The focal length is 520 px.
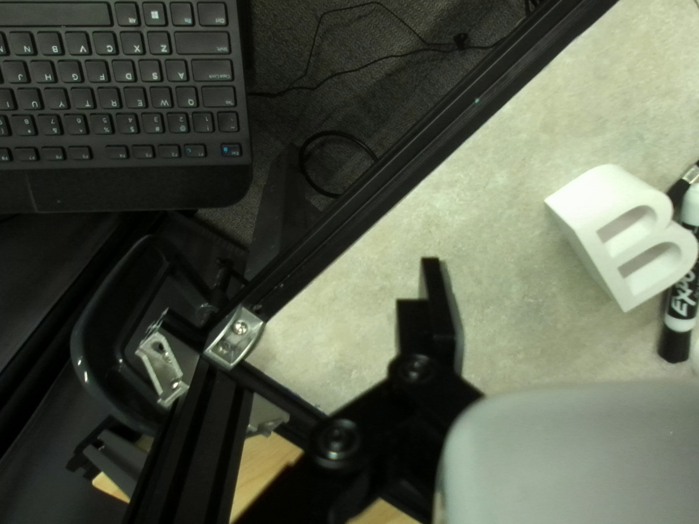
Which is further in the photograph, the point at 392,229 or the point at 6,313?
the point at 6,313

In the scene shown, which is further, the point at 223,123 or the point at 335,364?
the point at 223,123

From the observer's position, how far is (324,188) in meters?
1.290

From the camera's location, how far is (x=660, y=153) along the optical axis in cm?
27.3

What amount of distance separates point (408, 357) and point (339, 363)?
0.222m

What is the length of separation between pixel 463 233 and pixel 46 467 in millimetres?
531

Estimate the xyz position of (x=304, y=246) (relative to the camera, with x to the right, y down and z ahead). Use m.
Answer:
(-0.026, -0.009, 0.298)

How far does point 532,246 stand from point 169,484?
0.734 feet

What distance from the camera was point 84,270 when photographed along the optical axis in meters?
0.675

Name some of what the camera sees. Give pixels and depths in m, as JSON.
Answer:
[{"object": "black table rail", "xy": [408, 146], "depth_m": 0.271}, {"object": "keyboard", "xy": [69, 97], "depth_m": 0.413}]

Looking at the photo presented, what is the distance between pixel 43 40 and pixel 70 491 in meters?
0.445

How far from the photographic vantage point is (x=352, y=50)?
3.770 ft

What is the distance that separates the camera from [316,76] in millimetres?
1172

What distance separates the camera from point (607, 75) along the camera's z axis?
25.2cm

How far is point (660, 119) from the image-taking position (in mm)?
264

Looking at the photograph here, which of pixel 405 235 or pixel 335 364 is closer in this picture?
pixel 405 235

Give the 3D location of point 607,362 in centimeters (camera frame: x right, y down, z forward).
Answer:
(17.2, 6.7, 34.0)

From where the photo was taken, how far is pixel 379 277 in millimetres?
300
